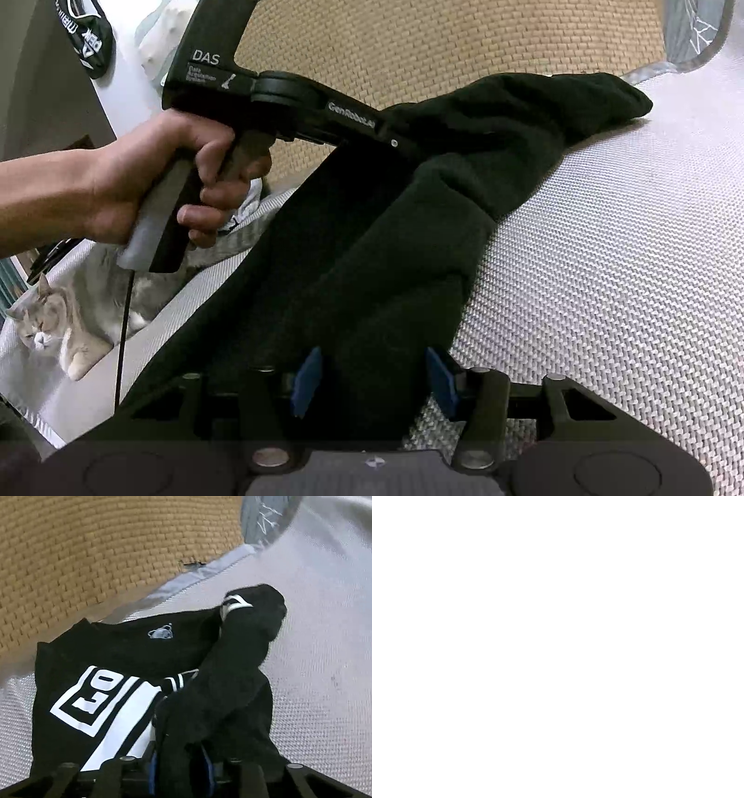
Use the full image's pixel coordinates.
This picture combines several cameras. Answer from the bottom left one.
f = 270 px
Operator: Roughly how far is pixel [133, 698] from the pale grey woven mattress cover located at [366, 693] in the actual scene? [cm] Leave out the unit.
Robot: 23.1
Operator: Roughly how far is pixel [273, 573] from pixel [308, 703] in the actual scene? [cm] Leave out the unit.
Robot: 26.2
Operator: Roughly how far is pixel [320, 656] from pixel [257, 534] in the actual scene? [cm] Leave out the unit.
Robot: 33.7
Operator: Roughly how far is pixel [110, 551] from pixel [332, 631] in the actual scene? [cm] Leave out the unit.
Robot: 32.7
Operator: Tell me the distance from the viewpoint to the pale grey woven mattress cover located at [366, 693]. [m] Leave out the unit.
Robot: 0.234
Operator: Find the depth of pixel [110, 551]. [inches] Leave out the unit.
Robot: 15.1
